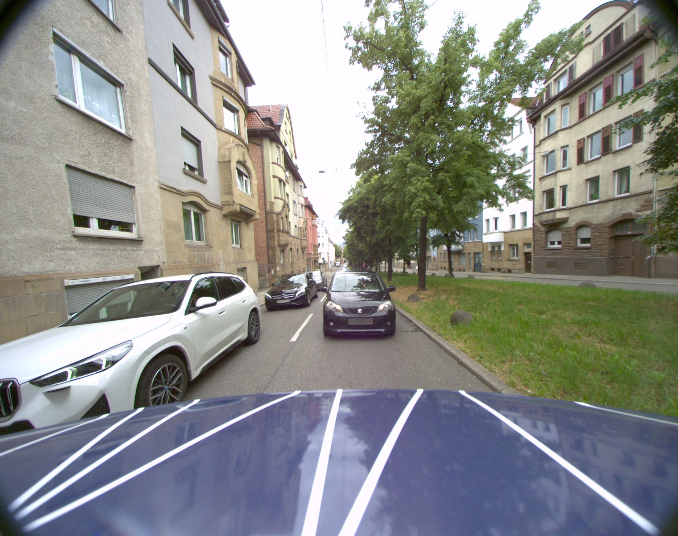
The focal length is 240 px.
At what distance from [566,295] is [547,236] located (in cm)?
1761

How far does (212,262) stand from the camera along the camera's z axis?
1180cm

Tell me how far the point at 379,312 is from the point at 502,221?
29.0 m

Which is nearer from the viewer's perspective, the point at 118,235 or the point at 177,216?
the point at 118,235

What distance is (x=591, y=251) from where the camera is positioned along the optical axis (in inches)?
700

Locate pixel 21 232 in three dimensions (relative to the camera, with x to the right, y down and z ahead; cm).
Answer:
(-657, -79, 491)

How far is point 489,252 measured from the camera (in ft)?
100

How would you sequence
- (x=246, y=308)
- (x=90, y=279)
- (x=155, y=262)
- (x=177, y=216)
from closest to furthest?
(x=246, y=308), (x=90, y=279), (x=155, y=262), (x=177, y=216)

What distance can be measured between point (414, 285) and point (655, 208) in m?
9.96

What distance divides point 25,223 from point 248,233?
11.6m

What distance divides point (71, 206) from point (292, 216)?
81.0 feet

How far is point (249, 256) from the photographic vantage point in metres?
16.5

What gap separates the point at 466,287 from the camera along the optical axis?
12181mm

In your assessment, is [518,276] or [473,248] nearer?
[518,276]

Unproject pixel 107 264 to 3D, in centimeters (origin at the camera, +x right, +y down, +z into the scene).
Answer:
(-649, -18, 664)

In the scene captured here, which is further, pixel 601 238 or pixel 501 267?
pixel 501 267

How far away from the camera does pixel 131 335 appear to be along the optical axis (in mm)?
2729

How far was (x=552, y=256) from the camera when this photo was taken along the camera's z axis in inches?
833

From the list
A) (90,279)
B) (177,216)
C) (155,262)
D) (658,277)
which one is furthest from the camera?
(658,277)

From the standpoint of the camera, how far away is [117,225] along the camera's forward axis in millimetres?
7179

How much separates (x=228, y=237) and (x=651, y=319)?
51.4 feet

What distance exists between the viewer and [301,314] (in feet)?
29.5

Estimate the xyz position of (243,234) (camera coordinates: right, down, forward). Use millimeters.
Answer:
(-6400, -2374, 15669)
